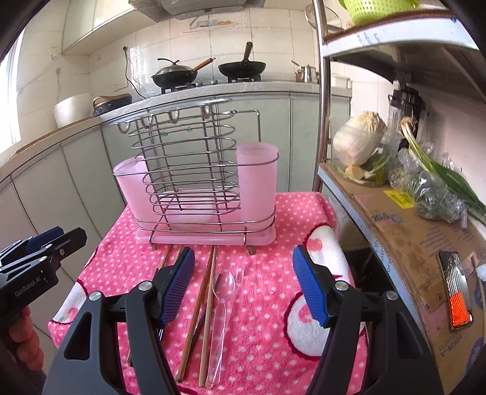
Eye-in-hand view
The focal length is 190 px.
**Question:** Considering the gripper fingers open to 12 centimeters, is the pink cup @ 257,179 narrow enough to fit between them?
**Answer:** Yes

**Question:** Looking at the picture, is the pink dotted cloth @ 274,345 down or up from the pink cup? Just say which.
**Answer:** down

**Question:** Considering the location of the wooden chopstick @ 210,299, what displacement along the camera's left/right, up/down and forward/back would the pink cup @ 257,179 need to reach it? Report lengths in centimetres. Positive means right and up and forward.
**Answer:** (-6.6, -16.8, -1.7)

